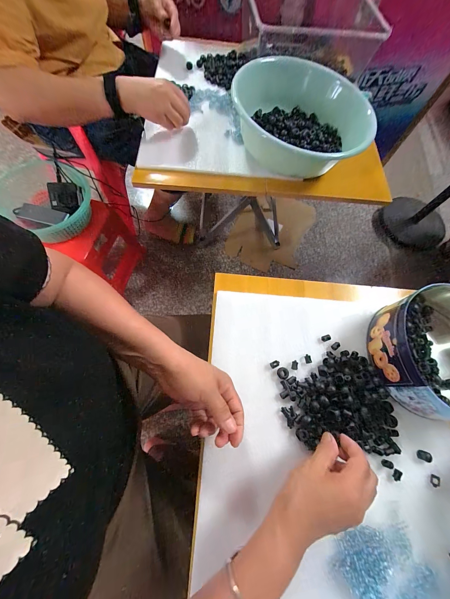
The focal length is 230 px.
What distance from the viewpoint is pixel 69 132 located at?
64.8cm

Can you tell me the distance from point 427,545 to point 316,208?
46.49 inches

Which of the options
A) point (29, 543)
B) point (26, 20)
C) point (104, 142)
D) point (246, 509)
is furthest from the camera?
point (104, 142)

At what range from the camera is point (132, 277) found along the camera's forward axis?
3.163ft

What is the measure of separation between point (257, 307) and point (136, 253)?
779 millimetres

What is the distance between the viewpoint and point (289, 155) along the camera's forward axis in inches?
17.34

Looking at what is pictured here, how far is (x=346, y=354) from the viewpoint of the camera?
374mm

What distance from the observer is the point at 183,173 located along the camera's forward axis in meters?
0.523

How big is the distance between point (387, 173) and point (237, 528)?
6.576 ft

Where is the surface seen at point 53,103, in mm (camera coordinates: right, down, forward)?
(-371, -425, 502)

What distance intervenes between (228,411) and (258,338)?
0.447 ft

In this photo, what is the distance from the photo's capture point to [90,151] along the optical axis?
2.348ft

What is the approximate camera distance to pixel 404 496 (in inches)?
12.44

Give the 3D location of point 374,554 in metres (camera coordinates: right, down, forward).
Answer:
(0.184, 0.315, 0.286)

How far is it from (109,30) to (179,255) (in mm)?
709

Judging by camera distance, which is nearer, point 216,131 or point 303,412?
point 303,412

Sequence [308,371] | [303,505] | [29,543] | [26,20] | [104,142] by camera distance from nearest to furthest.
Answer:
[29,543] → [303,505] → [308,371] → [26,20] → [104,142]

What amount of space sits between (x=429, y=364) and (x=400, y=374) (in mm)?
61

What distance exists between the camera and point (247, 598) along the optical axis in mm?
213

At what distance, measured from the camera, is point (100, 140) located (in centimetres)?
64.8

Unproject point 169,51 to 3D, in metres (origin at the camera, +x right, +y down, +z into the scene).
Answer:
(-0.173, -0.776, 0.724)

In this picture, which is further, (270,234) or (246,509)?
(270,234)

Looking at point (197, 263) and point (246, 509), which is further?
point (197, 263)
